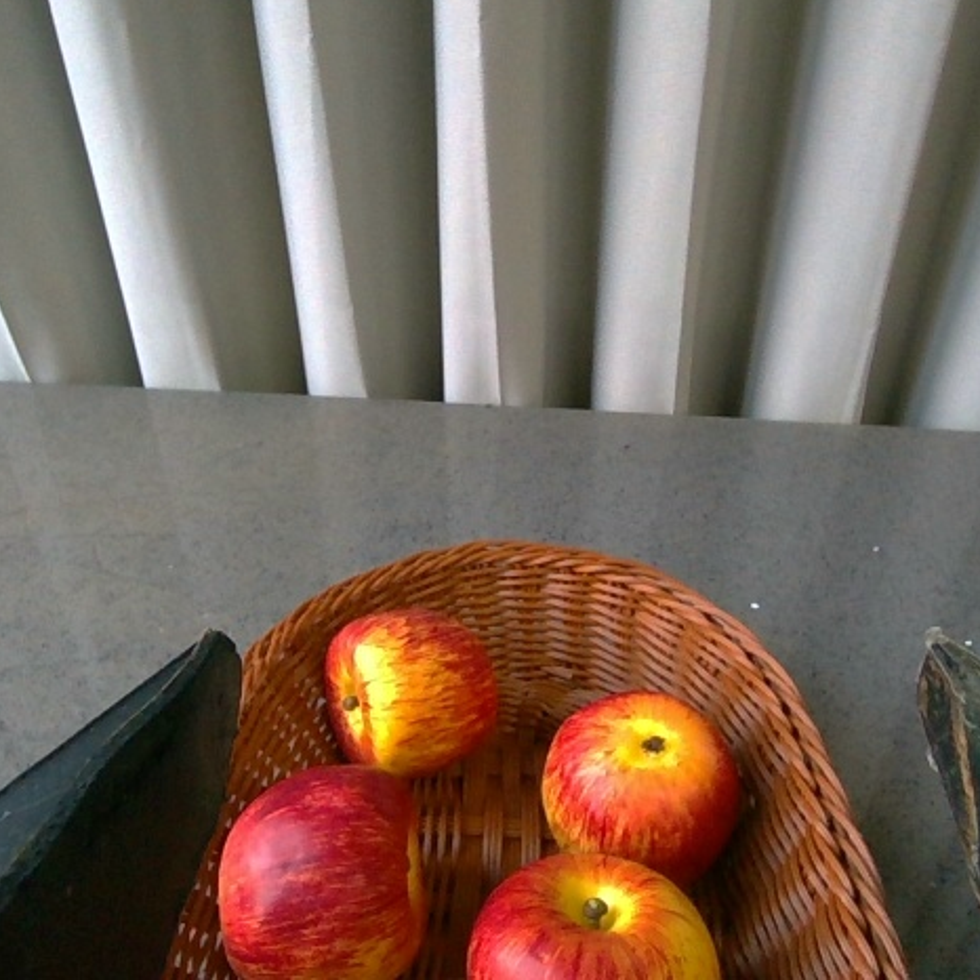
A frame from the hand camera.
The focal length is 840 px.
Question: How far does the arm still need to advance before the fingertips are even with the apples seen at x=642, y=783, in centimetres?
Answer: 11.4 centimetres.

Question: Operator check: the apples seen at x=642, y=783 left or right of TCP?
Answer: Going by the photo, right.

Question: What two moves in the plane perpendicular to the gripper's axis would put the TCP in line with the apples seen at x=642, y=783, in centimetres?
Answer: The gripper should go 4.1 centimetres to the right and 15.4 centimetres down.

